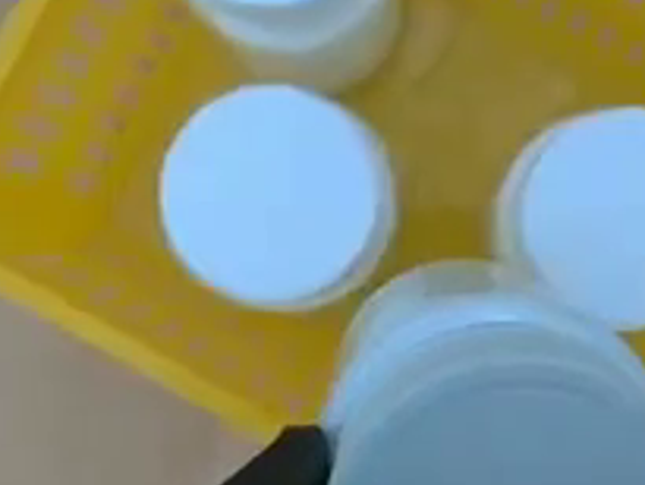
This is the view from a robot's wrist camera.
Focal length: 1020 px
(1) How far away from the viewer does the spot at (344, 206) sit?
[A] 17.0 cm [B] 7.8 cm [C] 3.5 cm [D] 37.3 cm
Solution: A
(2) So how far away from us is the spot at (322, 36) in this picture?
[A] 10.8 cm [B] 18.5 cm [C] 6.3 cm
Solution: B
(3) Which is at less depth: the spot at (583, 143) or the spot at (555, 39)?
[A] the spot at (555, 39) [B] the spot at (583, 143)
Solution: B
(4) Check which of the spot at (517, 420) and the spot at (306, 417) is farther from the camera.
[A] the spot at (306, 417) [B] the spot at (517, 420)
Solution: A
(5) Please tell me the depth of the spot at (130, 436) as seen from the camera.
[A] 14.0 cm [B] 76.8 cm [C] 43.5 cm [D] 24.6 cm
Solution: D
